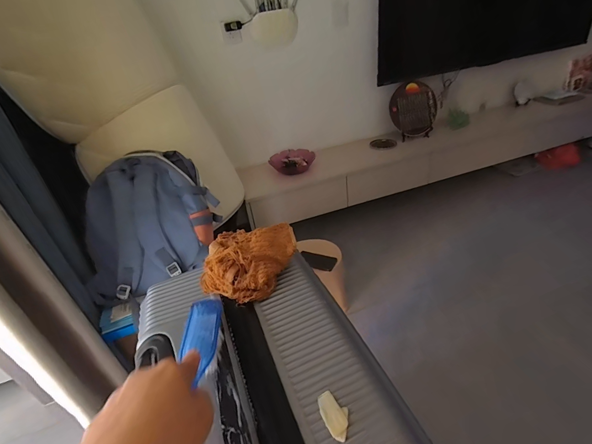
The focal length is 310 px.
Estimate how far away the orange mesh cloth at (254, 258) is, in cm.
46.2
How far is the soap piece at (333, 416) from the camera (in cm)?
30.0
